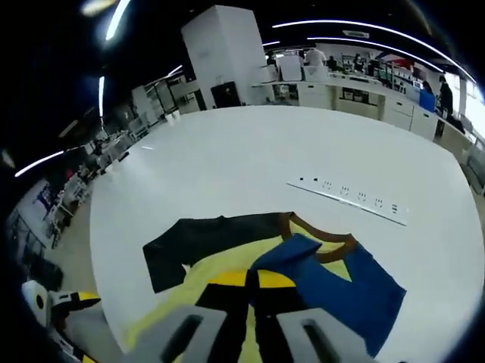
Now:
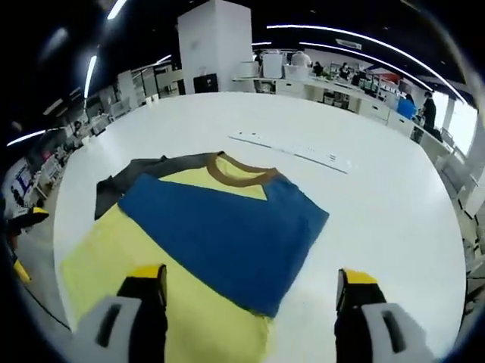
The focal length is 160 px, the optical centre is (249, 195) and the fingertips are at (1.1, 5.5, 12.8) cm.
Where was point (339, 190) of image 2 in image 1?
[403, 251]
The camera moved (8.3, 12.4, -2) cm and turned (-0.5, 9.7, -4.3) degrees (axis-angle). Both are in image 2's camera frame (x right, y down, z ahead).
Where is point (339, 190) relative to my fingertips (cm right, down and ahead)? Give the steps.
In image 1: (403, 251)
Lens distortion: too large to triangulate
Depth ≈ 23.9 cm
Right of the camera ≈ 15.2 cm
Down from the camera ≈ -0.8 cm
From the fingertips = (right, down, depth) − fingertips = (15.2, -0.8, 23.9) − (1.1, 5.5, 12.8) = (14.1, -6.3, 11.1) cm
Would closing now pinch that exact spot? no
